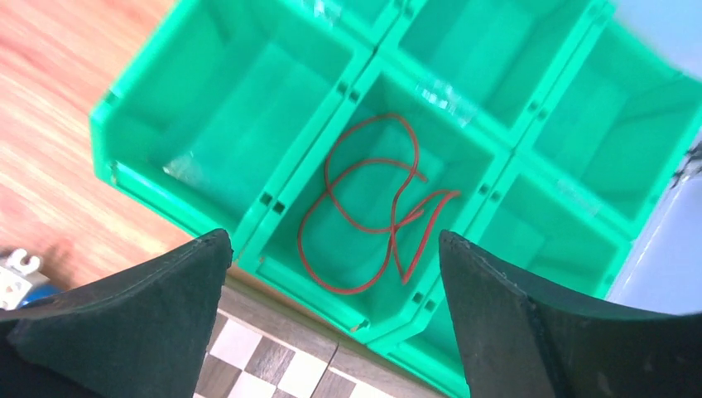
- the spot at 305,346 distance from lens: 11 in
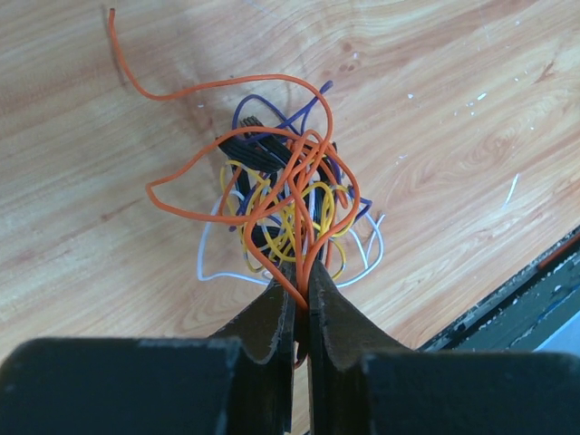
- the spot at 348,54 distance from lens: 9 in
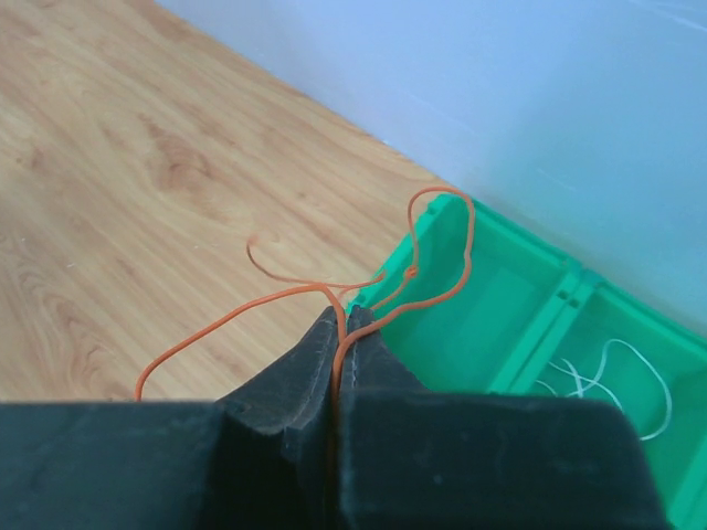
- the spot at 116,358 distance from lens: 17 in
